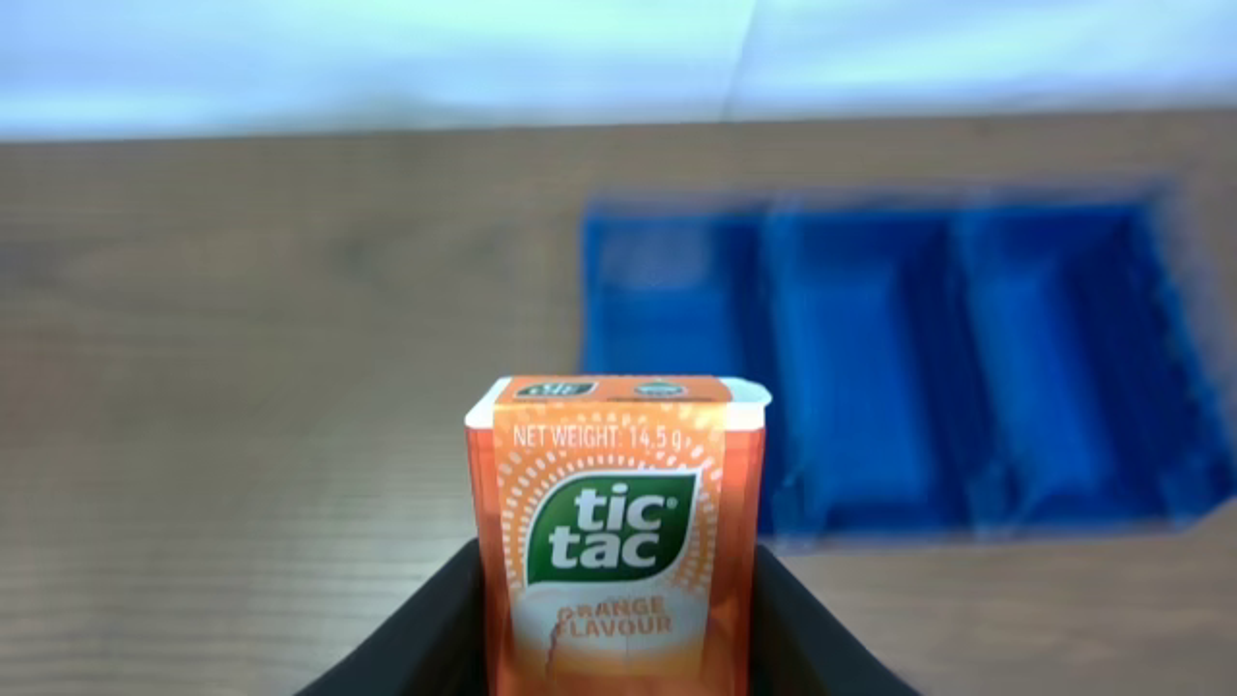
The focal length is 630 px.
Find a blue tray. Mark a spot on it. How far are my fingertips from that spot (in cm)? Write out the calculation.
Where the fingertips would meet: at (606, 581), depth ≈ 9.6 cm
Blue tray: at (959, 337), depth ≈ 32.3 cm
Ahead = object depth − fingertip depth = 32.3 − 9.6 = 22.7 cm
Right of the fingertips ≈ 18.4 cm
Down from the fingertips ≈ -4.2 cm
Distance = √(ahead² + right² + down²) = √(22.7² + 18.4² + (-4.2)²) = 29.5 cm
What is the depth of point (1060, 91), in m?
0.421
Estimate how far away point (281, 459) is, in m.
0.347
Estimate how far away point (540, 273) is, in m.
0.384
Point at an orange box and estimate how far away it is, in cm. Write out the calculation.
Pixel: (611, 457)
Edges: (480, 536), (754, 536)
Apparent span = 754 − 480 = 274 px
Actual span ≈ 3.5 cm
Depth = focal length × actual span / apparent span = 630 × 3.5 / 274 = 8.0 cm
